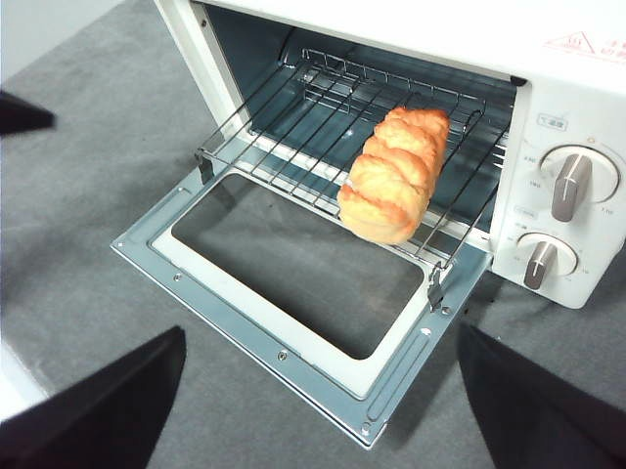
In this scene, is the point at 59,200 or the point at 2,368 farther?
the point at 59,200

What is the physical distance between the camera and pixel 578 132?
206 mm

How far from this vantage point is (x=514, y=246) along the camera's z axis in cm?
30.2

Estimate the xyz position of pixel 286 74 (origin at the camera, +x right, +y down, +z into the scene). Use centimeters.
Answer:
(-3.7, -17.0, 47.3)

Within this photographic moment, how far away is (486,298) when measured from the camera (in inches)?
14.23

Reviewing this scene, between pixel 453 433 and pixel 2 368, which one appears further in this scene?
pixel 2 368

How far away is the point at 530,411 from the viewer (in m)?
0.086

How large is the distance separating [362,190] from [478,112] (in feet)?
0.580

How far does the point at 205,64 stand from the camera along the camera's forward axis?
1.312ft

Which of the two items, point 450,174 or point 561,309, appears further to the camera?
point 450,174

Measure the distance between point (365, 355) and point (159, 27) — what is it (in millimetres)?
664

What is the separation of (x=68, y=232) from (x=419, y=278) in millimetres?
387

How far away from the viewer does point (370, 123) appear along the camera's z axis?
18.54 inches

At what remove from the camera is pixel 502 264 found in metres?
0.328

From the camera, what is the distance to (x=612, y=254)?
0.251m

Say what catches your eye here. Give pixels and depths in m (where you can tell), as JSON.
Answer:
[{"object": "bread", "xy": [395, 173], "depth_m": 0.291}, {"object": "door", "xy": [293, 314]}, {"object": "rack", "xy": [324, 116]}]

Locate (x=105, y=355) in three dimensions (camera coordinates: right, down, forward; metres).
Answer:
(-0.193, 0.110, 0.398)

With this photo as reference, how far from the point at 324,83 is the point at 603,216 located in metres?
0.337
